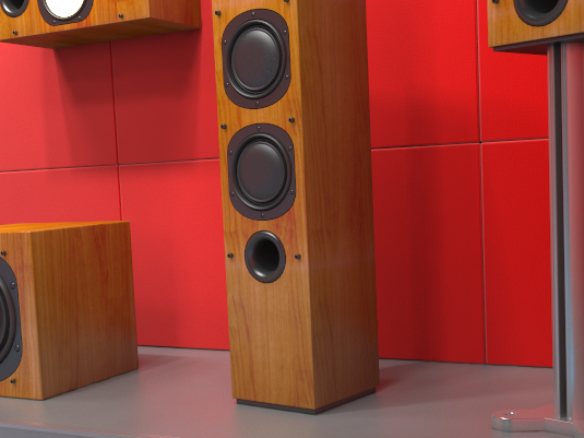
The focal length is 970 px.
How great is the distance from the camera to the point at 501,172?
2.16 metres

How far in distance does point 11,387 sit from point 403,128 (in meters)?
1.05

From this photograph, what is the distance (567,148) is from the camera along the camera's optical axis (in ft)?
5.23

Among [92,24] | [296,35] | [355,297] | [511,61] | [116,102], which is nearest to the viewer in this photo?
[296,35]

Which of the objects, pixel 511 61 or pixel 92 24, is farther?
pixel 92 24

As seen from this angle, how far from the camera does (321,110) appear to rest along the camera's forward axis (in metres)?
1.82

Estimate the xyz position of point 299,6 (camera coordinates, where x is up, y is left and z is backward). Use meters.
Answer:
(0.38, -0.01, -1.77)

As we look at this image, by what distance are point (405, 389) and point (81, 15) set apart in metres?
1.19

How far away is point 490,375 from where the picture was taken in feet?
6.86

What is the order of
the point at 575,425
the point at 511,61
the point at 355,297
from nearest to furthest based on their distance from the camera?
the point at 575,425
the point at 355,297
the point at 511,61

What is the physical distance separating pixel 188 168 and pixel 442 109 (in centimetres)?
70

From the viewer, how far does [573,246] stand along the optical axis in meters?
1.60

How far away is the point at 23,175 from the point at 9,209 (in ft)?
0.38

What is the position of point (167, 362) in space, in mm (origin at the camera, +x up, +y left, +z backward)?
(-357, 311, -2393)

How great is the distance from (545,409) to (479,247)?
57 centimetres

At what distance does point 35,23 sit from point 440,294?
1.21 metres

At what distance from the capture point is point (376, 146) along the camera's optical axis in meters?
2.29

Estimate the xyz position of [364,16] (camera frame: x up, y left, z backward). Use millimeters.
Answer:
(395, -140, -1935)

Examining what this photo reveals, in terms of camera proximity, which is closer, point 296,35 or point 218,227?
point 296,35

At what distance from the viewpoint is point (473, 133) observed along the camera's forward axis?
2186 millimetres

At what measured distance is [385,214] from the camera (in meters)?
2.29

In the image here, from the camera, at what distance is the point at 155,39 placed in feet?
8.38

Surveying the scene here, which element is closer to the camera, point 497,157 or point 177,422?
point 177,422
